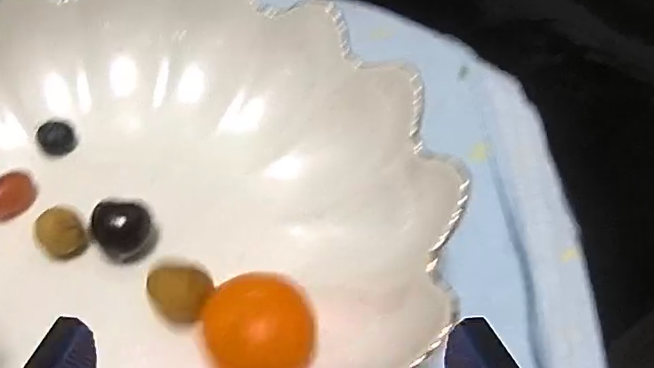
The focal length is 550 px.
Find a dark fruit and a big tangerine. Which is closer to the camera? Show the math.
Dark fruit: pixel (121, 226), depth: about 23.1 cm
Big tangerine: pixel (260, 327), depth: about 19.1 cm
Comparison: 19.1 < 23.1
Answer: big tangerine
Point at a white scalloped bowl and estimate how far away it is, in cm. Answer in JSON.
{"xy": [264, 150], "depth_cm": 28.1}
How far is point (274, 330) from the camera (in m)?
0.19
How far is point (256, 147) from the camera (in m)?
0.28
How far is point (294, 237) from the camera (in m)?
0.26
